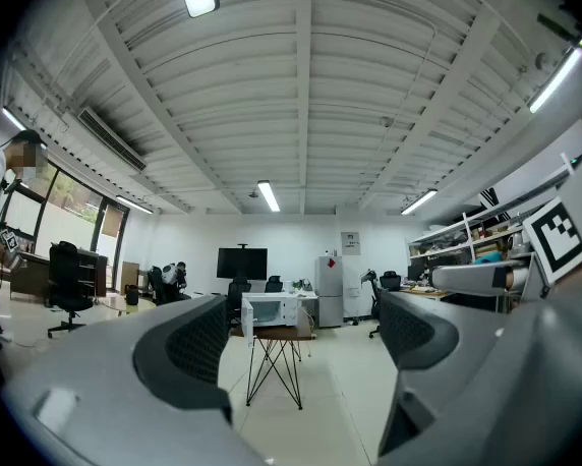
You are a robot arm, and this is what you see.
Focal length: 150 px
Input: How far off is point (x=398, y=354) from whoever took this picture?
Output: Maybe 0.056 m.
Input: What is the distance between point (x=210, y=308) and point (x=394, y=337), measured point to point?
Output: Approximately 0.094 m.
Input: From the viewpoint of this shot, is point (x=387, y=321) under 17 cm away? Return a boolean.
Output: true
